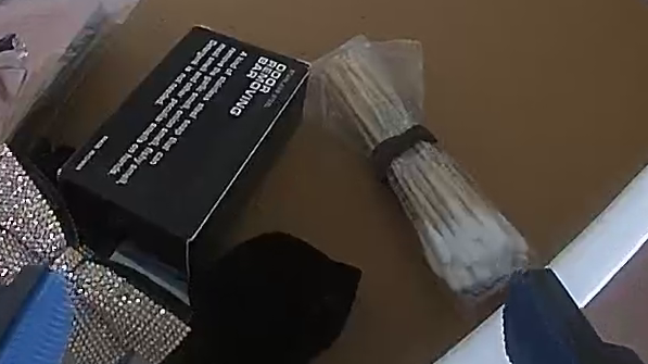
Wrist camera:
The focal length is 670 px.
Query: open gripper how much for the black carton seen at (159, 184), in centimeters? A rough figure will do. Digits only.
Result: 6
